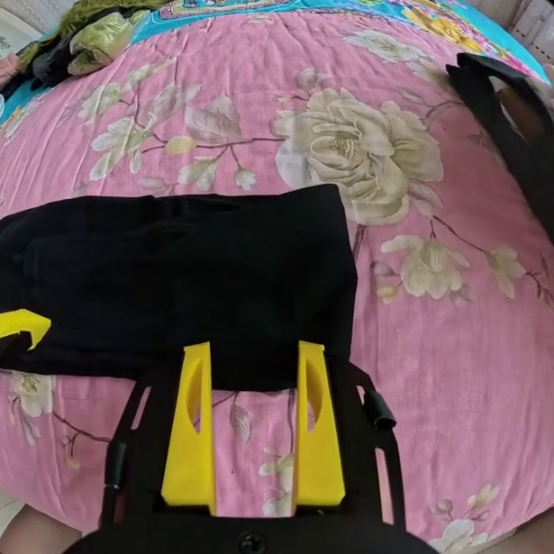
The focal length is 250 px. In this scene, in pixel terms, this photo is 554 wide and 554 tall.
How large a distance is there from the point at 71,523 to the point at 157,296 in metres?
0.329

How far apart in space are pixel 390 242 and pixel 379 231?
0.045ft

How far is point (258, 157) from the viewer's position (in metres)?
0.258

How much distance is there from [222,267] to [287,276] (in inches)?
2.05

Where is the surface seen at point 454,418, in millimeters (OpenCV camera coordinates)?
(161, 110, 168)

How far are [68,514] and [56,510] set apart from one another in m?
0.028

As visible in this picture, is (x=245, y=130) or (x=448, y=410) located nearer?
(x=448, y=410)

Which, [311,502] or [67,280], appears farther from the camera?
[67,280]

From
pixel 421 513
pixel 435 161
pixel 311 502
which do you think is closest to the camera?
pixel 311 502

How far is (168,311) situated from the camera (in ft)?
0.638

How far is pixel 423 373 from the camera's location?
0.182 meters

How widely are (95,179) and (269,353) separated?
290mm

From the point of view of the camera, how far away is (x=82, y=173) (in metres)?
0.259

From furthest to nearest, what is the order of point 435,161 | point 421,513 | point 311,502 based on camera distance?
point 435,161 → point 421,513 → point 311,502

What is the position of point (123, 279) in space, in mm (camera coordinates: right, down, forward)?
(-135, -4, 202)

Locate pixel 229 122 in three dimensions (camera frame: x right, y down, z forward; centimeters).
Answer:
(-4.9, -18.4, 27.2)

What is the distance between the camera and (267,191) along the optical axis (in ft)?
0.802

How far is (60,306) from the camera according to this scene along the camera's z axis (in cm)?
19.7

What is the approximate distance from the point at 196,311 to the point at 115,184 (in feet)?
0.638

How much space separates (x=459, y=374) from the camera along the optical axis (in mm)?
178

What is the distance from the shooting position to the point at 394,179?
9.20 inches

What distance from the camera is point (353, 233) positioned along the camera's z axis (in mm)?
219

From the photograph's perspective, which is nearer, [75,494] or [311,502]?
[311,502]
